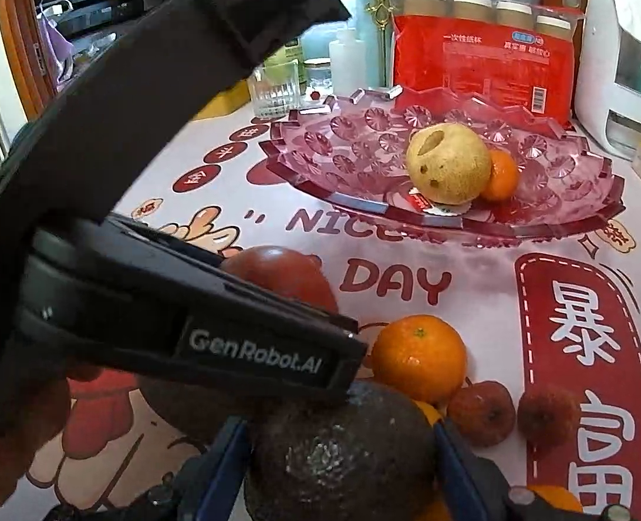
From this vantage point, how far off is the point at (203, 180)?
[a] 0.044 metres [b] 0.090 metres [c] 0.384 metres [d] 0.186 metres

c

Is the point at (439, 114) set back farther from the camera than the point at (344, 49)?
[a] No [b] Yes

a

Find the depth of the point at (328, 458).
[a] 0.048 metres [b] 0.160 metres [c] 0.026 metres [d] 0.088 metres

d

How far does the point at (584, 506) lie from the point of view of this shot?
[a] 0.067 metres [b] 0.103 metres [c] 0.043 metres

b

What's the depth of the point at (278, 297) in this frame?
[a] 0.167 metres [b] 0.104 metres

b

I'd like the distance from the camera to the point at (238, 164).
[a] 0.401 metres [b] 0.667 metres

a

